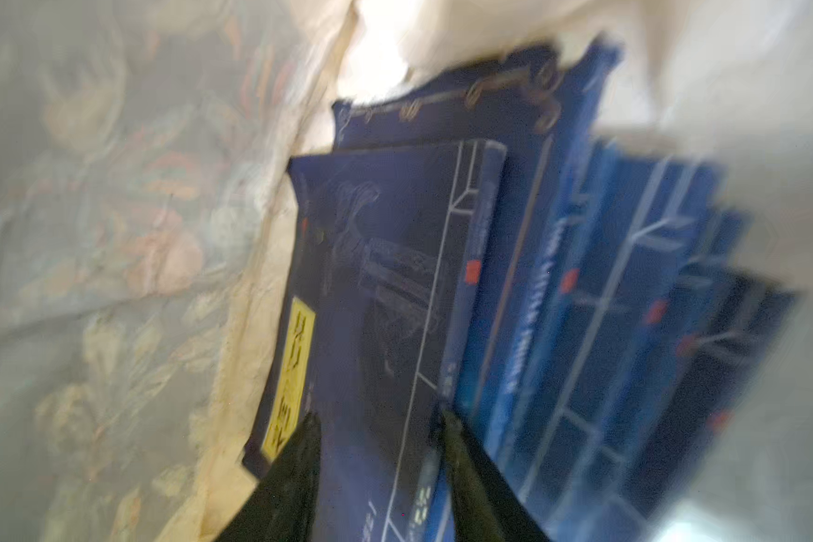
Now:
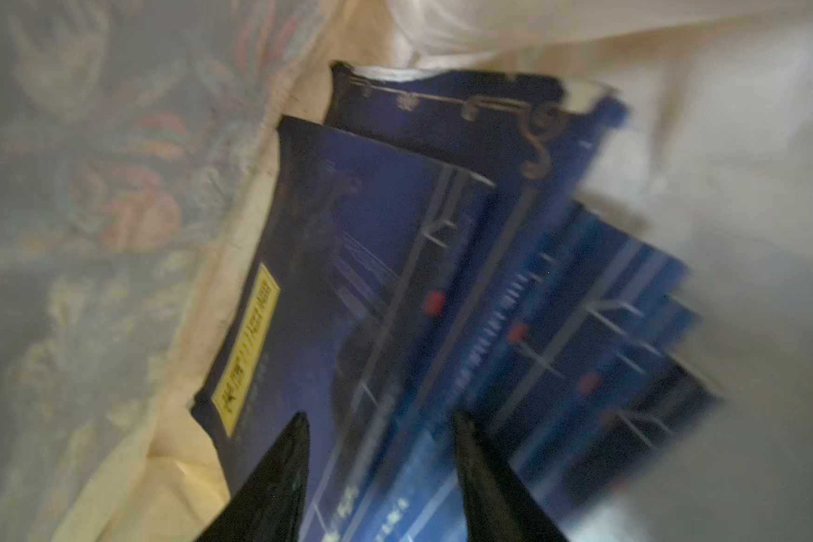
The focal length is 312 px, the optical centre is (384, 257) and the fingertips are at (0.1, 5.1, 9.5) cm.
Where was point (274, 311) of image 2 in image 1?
[313, 337]
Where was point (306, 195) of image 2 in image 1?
[328, 219]
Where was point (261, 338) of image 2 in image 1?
[303, 368]
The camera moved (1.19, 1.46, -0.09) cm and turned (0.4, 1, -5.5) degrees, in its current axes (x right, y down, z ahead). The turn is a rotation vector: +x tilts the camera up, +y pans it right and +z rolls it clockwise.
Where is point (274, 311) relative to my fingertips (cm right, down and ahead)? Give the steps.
Match in image 1: (313, 337)
Lens distortion: small
Corrected for the turn = (313, 337) rotated by (-0.4, -1, 5.5) degrees = (300, 332)
Parallax in x = 300 - 274 = 26 px
Pixels from centre = 300 - 384 = -84 px
Depth = (focal length × move right - pixels from centre × move ahead) / parallax = (312 × 1.19 - (-84) × (-0.09)) / 26 = (371.28 - 7.56) / 26 = 363.72 / 26 = 14.0 cm
Right of the camera ≈ -4.9 cm
Down from the camera ≈ 2.2 cm
Offset = (right, down, depth) - fingertips = (-4.9, 2.2, 14.0) - (0.1, 5.1, 9.5) = (-5.0, -2.9, 4.5) cm
Would the fingertips close on that exact spot? no
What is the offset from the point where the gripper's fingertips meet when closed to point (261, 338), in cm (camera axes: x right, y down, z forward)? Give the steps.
Match in image 1: (303, 368)
Lens distortion: small
Corrected for the turn = (303, 368) rotated by (-0.4, -1, 5.5) degrees = (286, 362)
Parallax in x = 286 - 261 = 25 px
Pixels from centre = 286 - 384 = -98 px
Depth = (focal length × move right - pixels from centre × move ahead) / parallax = (312 × 1.19 - (-98) × (-0.09)) / 25 = (371.28 - 8.82) / 25 = 362.46 / 25 = 14.5 cm
Right of the camera ≈ -5.7 cm
Down from the camera ≈ 3.5 cm
Offset = (right, down, depth) - fingertips = (-5.7, 3.5, 14.5) - (0.1, 5.1, 9.5) = (-5.8, -1.6, 5.0) cm
Would the fingertips close on that exact spot? no
